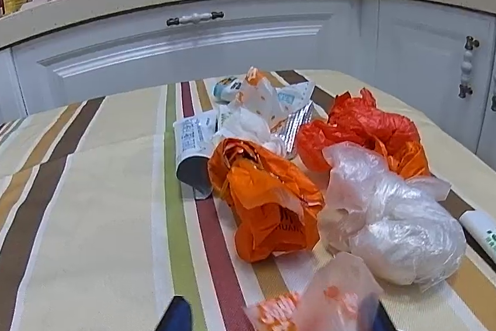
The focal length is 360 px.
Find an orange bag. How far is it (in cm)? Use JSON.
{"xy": [274, 202], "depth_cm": 14.5}
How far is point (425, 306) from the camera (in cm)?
15.1
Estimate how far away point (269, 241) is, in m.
0.17
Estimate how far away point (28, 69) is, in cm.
54.9
